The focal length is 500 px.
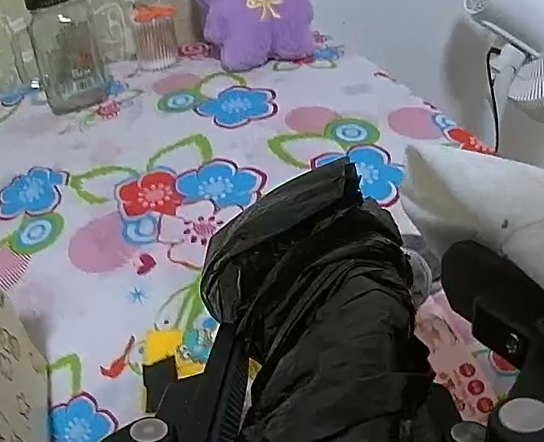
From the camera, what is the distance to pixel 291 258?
104mm

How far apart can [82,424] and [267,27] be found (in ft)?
1.54

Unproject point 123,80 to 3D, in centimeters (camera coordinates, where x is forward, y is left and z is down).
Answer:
(58.7, 18.9, -17.5)

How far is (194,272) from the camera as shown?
12.39 inches

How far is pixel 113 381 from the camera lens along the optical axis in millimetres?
254

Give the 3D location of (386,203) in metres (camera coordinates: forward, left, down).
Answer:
(0.352, -0.083, -0.012)

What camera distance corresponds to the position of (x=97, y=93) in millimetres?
534

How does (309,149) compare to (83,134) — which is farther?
(83,134)

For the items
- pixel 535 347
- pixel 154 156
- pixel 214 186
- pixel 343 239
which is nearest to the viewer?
pixel 535 347

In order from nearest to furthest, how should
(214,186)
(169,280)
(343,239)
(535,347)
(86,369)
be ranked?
(535,347)
(343,239)
(86,369)
(169,280)
(214,186)

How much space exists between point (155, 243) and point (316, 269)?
25.7 cm

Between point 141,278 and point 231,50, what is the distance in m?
0.34

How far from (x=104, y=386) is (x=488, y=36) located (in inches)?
35.76

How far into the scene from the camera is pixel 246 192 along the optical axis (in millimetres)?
378

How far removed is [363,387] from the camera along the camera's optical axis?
0.07m

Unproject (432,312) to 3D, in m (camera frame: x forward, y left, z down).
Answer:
(0.264, -0.090, 0.052)

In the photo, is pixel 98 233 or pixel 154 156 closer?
pixel 98 233

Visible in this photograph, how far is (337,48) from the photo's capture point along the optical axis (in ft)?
1.98

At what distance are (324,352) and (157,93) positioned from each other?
0.51 m

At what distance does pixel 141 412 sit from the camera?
9.37 inches

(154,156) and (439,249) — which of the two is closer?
(439,249)

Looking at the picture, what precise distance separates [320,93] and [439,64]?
0.46m

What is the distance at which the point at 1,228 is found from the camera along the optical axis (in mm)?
372
